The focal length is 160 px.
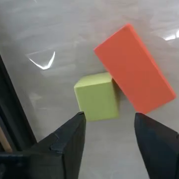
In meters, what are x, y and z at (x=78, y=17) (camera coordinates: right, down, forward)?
(-0.009, -0.063, 0.142)

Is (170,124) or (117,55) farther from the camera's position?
(170,124)

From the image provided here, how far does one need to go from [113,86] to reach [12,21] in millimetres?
118

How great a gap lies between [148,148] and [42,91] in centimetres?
13.0

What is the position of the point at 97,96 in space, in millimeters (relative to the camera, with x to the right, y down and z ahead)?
(6, 5, 118)

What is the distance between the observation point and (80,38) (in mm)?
149

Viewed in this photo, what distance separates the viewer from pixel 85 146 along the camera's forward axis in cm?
19.8

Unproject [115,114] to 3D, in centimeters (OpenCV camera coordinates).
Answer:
(1.9, 1.8, 11.9)

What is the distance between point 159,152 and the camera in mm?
71

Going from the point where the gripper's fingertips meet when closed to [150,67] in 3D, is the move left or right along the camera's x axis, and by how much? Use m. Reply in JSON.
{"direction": "right", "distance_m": 0.029}

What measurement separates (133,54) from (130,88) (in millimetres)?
24

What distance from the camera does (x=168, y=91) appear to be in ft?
0.369

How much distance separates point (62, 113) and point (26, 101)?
1.74 inches

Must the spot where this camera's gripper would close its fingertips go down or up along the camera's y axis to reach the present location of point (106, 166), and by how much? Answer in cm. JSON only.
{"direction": "down", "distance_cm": 7.9}

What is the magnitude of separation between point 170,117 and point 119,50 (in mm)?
93

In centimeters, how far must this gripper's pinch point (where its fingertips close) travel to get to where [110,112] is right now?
1.1

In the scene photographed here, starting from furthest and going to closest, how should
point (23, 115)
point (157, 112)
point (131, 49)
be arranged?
point (23, 115)
point (157, 112)
point (131, 49)

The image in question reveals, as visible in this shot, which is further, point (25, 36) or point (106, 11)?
point (25, 36)

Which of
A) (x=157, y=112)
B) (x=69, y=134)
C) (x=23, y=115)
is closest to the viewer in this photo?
(x=69, y=134)

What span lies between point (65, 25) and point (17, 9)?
0.048 metres

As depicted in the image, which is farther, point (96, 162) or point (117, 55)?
point (96, 162)

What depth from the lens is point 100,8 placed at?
13.5 centimetres

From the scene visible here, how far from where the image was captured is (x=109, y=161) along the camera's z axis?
0.653 feet

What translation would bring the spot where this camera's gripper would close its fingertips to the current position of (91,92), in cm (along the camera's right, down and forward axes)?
(-1.3, -1.8, 0.9)

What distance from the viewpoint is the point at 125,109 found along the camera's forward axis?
165 millimetres

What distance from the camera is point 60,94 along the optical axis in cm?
17.7

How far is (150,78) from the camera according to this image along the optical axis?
115mm
